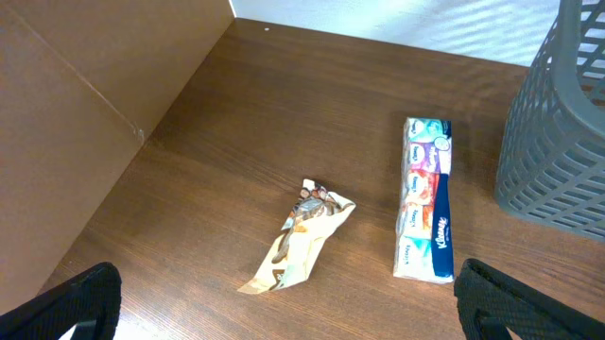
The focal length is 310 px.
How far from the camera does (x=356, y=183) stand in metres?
0.55

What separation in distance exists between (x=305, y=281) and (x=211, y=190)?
250 mm

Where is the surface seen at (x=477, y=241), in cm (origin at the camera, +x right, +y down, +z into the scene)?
(27.3, 11.0, 48.1)

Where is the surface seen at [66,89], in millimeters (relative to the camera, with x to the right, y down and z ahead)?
(-378, -131, 483)

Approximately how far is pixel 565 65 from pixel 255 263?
46.9 cm

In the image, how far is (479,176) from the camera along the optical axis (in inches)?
20.82

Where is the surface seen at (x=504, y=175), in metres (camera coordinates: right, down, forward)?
(0.297, 0.006, 0.452)

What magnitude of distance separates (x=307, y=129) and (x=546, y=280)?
460 mm

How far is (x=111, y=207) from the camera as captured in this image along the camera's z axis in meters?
0.60

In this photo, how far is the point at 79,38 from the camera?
479 millimetres

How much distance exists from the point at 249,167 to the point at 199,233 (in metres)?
0.15

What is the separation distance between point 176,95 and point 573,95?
27.74 inches

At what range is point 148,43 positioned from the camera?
60.2 cm

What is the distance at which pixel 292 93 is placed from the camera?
674 millimetres

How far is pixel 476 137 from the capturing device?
1.849ft

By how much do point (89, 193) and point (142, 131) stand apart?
0.16 meters

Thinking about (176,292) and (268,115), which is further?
(268,115)

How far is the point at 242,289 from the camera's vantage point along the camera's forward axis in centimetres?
46.8

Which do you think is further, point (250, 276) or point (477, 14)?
point (477, 14)

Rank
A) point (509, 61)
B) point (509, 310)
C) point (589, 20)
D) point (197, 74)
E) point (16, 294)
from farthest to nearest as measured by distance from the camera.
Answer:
point (197, 74), point (509, 61), point (16, 294), point (589, 20), point (509, 310)

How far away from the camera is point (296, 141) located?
614 mm

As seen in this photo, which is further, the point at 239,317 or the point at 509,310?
the point at 239,317

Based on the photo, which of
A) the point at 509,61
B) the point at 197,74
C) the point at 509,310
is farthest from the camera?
the point at 197,74
